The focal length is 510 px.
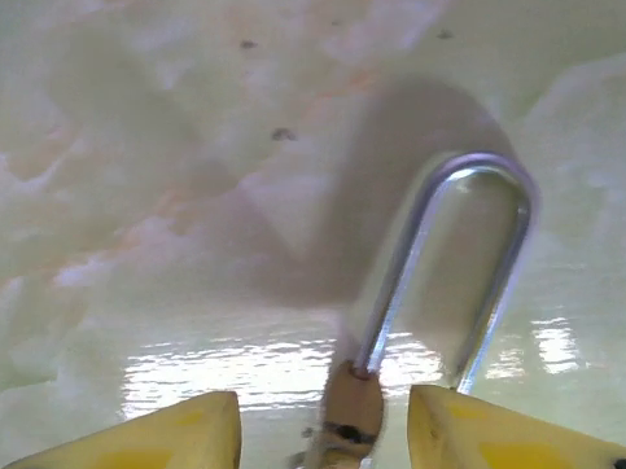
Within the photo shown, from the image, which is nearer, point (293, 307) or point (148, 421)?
point (148, 421)

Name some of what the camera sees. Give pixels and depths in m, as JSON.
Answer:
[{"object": "silvery shackle", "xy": [454, 240], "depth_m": 0.105}, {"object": "brass padlock", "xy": [346, 415], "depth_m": 0.104}]

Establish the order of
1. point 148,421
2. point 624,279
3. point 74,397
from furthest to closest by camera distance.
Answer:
point 74,397 > point 624,279 > point 148,421

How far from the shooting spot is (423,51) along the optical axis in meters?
0.10

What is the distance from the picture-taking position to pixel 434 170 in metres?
0.10

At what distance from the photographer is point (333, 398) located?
109 millimetres

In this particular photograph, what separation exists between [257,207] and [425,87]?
0.141 ft

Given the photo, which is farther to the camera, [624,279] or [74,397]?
[74,397]

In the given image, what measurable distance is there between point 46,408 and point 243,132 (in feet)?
0.31

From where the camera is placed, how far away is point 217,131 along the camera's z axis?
0.11m

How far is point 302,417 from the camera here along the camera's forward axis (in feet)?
0.41

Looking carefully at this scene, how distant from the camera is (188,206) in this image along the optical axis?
0.370 feet

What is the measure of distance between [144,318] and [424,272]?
2.65 inches

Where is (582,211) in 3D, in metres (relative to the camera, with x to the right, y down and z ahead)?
(0.053, -0.005, 0.099)

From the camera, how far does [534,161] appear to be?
0.10m

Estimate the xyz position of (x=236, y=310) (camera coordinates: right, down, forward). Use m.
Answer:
(-0.018, 0.018, 0.118)

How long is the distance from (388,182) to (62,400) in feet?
0.34

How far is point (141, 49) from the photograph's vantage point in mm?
104
